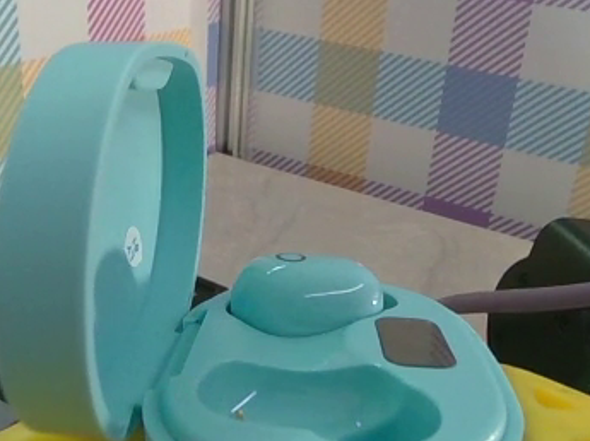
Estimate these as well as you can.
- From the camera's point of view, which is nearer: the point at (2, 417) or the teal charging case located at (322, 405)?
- the teal charging case located at (322, 405)
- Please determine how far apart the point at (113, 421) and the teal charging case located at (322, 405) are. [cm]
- ~2.1cm
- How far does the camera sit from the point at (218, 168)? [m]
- ~0.870m
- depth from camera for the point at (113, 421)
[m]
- ~0.063m
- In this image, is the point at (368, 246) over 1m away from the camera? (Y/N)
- N
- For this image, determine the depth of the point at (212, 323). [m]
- ~0.086m
